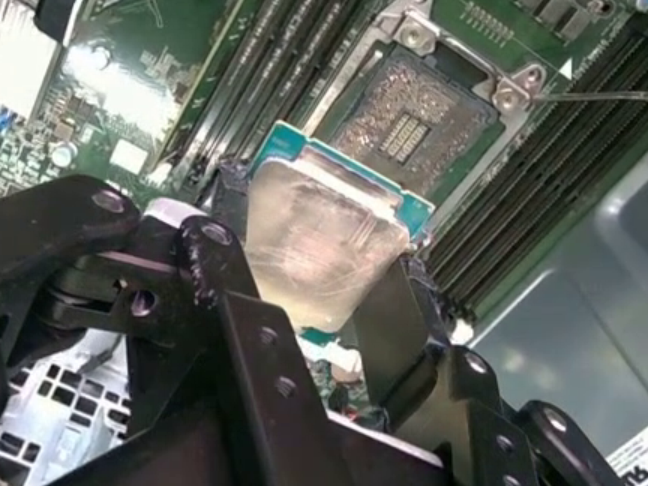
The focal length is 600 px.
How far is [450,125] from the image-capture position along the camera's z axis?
249 mm

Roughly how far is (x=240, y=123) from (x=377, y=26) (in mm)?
65

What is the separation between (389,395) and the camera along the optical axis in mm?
129

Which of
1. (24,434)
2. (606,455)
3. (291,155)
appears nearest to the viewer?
(291,155)

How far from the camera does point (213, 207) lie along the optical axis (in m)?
0.129

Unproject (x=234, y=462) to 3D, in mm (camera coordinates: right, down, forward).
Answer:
(-11, 26, 69)

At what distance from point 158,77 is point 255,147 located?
4.8cm

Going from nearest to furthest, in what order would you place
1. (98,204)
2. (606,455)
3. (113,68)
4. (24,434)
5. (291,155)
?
(98,204)
(291,155)
(606,455)
(113,68)
(24,434)

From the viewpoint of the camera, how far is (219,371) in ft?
0.265

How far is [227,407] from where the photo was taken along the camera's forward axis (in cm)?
7.5

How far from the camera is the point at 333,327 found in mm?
162

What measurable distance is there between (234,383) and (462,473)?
37mm

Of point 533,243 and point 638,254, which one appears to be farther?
point 533,243

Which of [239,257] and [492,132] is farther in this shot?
[492,132]

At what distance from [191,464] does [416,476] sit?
1.39 inches

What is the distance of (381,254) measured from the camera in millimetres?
151

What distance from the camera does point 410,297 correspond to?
14.0 cm

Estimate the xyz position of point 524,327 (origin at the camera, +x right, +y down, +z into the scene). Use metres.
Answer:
(0.091, 0.039, 0.277)

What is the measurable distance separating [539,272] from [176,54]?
0.187m

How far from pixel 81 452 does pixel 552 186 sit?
0.253 meters

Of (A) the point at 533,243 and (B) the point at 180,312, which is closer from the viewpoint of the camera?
(B) the point at 180,312

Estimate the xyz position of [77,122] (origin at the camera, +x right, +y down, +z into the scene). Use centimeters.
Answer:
(-10.3, -5.1, 24.4)

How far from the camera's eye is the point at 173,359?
9.8cm
